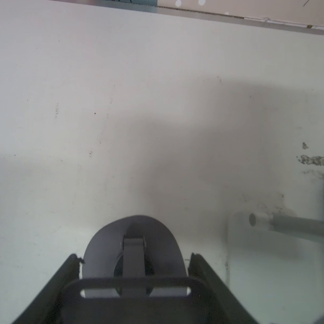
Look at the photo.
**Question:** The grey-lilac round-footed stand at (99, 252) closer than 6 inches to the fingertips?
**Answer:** yes

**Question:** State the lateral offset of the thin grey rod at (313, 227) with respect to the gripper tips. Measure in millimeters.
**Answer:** right 101

